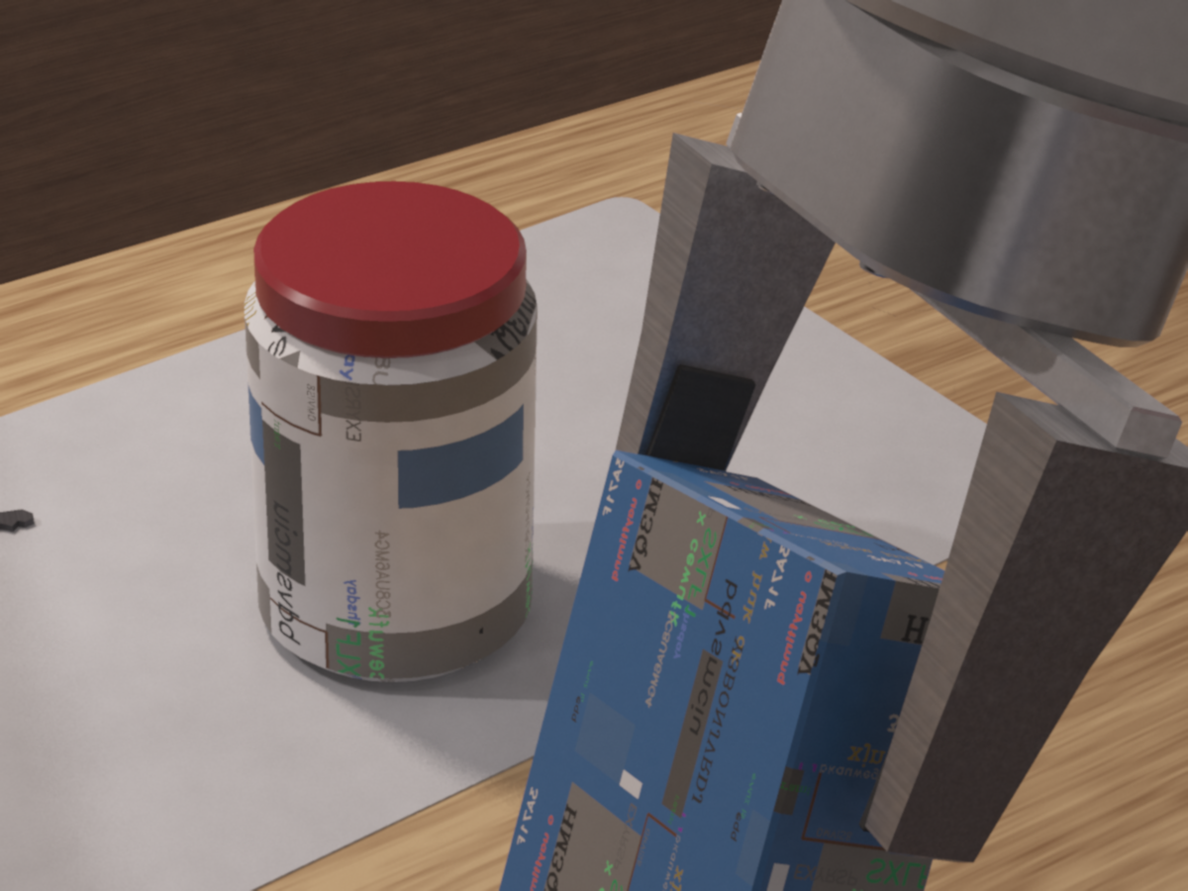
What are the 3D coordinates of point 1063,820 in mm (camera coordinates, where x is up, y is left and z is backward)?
(-104, -130, -810)

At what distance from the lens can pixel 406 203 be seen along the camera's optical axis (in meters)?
0.828

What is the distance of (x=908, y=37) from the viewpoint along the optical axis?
0.385m

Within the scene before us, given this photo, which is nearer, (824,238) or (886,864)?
(886,864)

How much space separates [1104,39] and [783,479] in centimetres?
57.4

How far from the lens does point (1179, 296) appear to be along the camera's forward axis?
3.432 feet

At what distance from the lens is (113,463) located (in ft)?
3.084

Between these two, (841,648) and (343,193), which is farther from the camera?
(343,193)

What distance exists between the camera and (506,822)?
803 millimetres

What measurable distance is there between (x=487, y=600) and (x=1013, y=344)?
466 mm

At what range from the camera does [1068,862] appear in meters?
0.796

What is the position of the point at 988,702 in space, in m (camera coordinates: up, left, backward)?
(-0.033, -0.051, -0.381)

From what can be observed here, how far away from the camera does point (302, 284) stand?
2.592 feet

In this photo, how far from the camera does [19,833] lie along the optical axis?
79.3 cm

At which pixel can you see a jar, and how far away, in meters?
(392,429), 0.795 meters

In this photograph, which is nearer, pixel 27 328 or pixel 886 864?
pixel 886 864

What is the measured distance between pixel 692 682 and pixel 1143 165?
0.103 metres

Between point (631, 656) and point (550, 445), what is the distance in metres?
0.512
